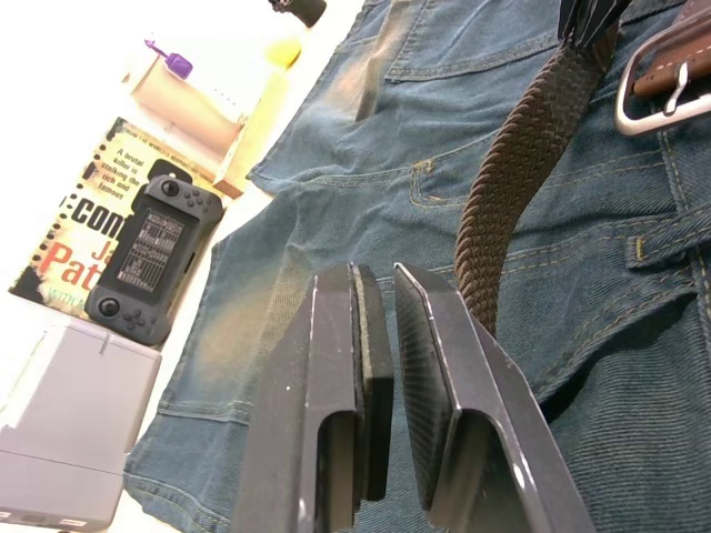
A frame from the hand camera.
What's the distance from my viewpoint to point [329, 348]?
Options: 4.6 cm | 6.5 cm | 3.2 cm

6.5 cm

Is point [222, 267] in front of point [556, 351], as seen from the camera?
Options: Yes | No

No

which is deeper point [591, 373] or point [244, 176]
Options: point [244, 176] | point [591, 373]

point [244, 176]

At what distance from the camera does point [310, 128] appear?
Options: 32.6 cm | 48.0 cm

48.0 cm

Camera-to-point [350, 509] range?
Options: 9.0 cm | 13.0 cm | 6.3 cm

6.3 cm

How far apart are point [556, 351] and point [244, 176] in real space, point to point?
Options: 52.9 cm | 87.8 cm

52.9 cm

